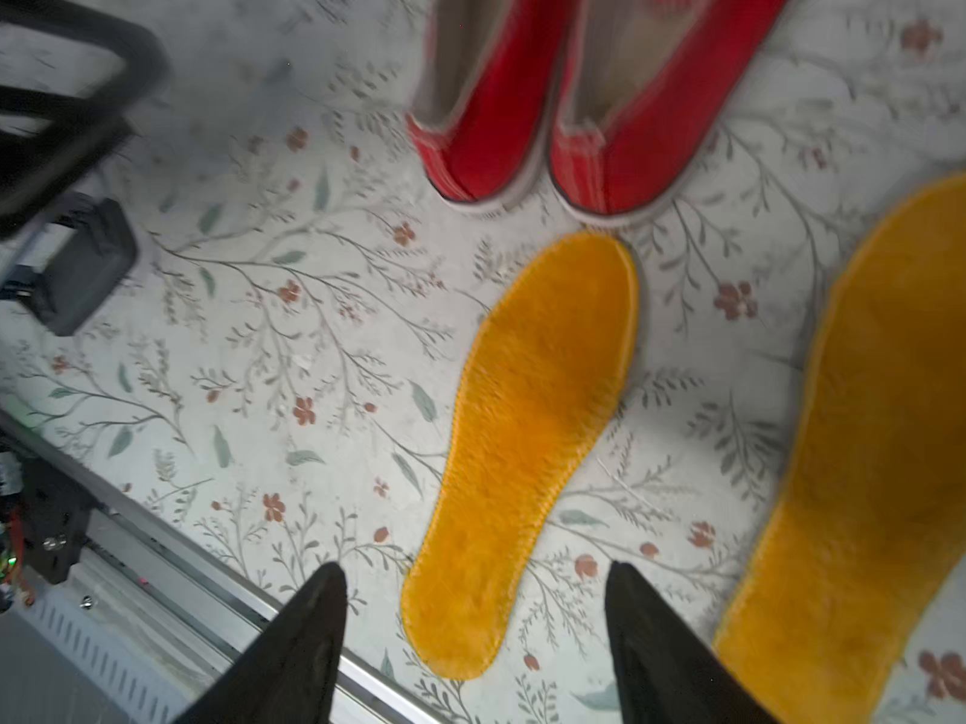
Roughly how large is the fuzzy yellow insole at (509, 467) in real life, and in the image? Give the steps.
Real span ≈ 23.7 cm
Endpoints: (434, 672), (596, 234)
Apparent span = √((596 − 434)² + (672 − 234)²) = 467 px
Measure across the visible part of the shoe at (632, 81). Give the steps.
Real span ≈ 6.8 cm
Endpoints: (569, 46), (710, 126)
Apparent span = √((710 − 569)² + (126 − 46)²) = 162 px
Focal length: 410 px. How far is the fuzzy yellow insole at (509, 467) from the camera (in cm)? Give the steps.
Depth = focal length × real span ÷ apparent span = 410 × 23.7 ÷ 467 = 20.8 cm
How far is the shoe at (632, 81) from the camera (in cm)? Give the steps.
Depth = focal length × real span ÷ apparent span = 410 × 6.8 ÷ 162 = 17.2 cm
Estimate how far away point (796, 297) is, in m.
0.186
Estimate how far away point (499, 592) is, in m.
0.212
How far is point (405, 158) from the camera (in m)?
0.249
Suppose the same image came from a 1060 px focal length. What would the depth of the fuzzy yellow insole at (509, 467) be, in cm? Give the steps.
Depth = focal length × real span ÷ apparent span = 1060 × 23.7 ÷ 467 = 53.8 cm
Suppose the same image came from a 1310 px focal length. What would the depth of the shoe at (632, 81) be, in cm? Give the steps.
Depth = focal length × real span ÷ apparent span = 1310 × 6.8 ÷ 162 = 55.0 cm
